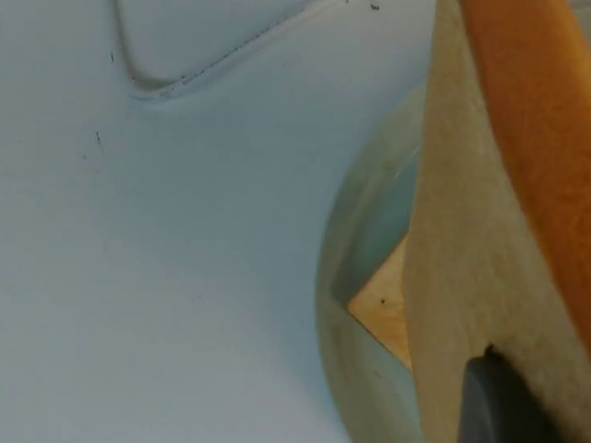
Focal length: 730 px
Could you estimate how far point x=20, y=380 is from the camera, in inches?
15.5
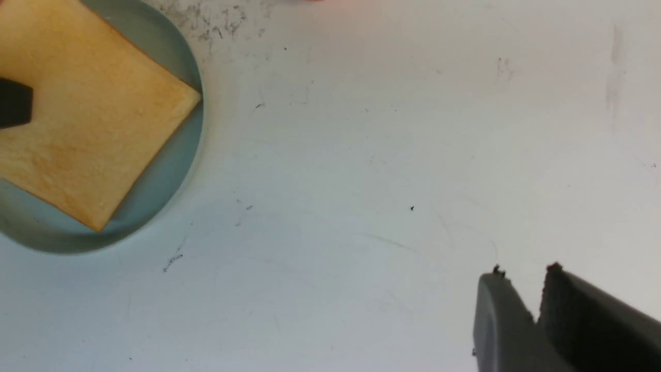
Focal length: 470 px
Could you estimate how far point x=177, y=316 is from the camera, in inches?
12.1
